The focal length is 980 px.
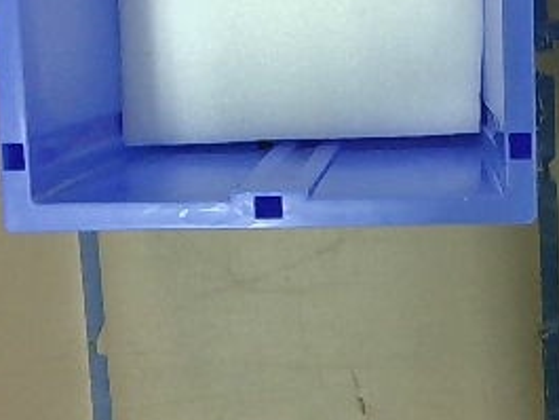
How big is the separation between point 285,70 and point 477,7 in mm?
96

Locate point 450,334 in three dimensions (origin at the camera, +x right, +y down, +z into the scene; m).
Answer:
(0.090, 0.066, 0.515)

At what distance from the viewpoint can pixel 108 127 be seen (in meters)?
0.465

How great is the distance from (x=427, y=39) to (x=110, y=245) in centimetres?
20.2

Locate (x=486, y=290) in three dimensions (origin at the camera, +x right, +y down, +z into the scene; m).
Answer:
(0.108, 0.042, 0.506)

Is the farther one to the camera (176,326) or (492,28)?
(176,326)

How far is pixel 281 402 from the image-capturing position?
538 millimetres

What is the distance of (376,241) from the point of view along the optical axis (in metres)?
0.511

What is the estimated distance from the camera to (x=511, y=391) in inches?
20.29

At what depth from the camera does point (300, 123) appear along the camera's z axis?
47.0 centimetres

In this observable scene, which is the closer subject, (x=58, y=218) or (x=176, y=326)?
(x=58, y=218)

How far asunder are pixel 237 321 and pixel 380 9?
7.29 inches

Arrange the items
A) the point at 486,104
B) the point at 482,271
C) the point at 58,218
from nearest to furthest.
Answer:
the point at 58,218 < the point at 486,104 < the point at 482,271

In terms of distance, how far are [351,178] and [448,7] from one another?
10.2 cm

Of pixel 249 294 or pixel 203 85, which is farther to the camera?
pixel 249 294

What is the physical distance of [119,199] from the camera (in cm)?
40.1

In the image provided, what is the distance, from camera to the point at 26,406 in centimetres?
56.3

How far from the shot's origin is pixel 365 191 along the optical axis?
39.0 cm

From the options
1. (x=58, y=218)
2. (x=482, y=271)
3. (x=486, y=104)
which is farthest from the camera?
(x=482, y=271)

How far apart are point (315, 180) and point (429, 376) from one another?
0.166 metres

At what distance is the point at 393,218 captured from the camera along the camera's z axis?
37.6 cm

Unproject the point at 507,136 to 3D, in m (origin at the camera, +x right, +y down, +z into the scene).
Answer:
(0.086, -0.028, 0.364)
